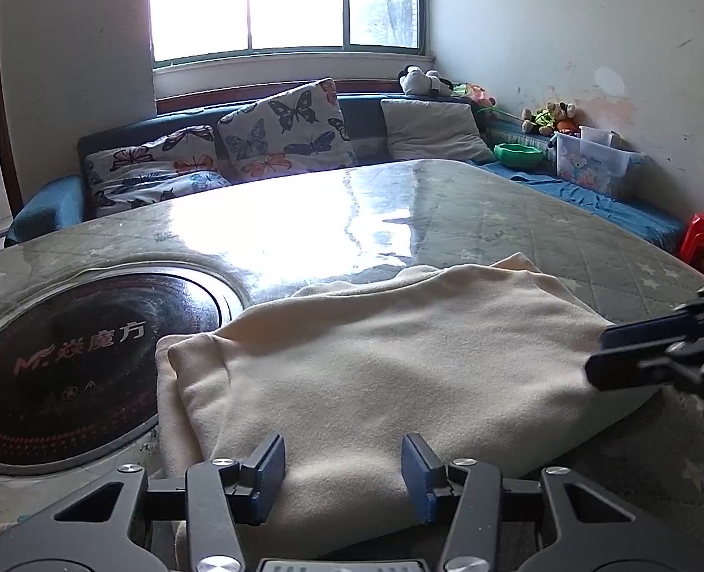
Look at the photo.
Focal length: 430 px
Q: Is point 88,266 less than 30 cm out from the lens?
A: No.
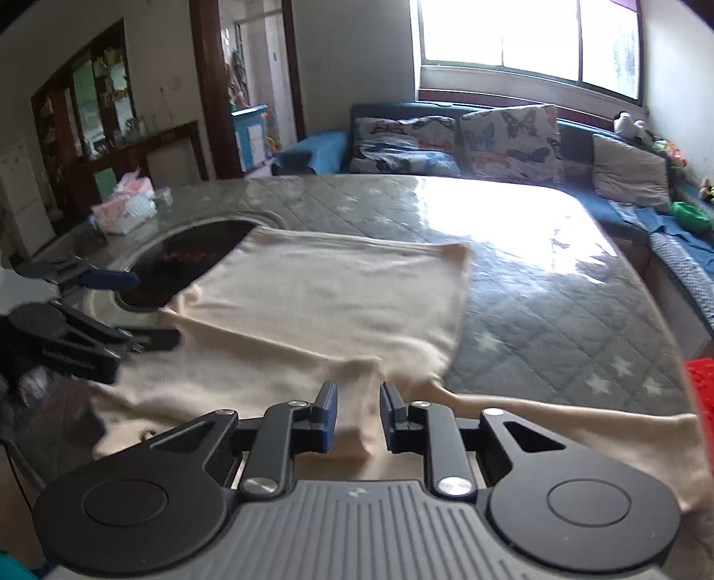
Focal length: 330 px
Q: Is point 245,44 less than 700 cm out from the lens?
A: Yes.
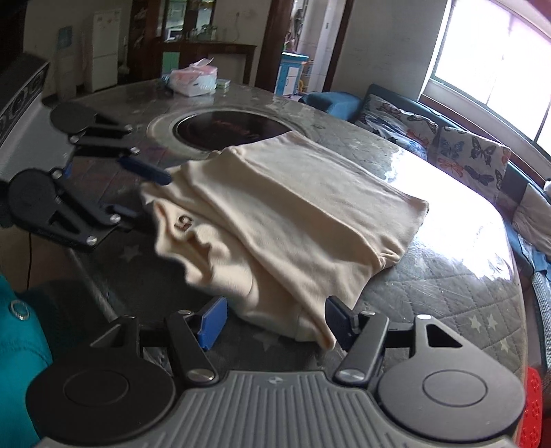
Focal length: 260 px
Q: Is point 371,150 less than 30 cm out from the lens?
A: No.
